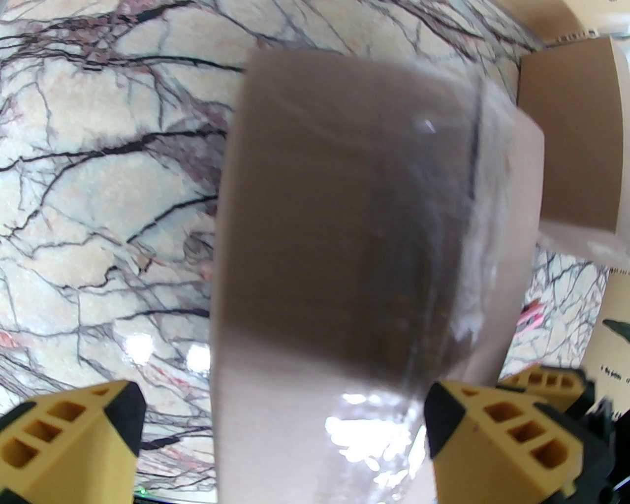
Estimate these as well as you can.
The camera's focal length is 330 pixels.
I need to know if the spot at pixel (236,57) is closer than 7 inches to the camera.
No.
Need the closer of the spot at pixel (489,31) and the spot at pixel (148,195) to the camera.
The spot at pixel (148,195).
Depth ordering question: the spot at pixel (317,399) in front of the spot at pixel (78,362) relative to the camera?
Yes.
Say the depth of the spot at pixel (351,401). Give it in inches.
3.3 inches.
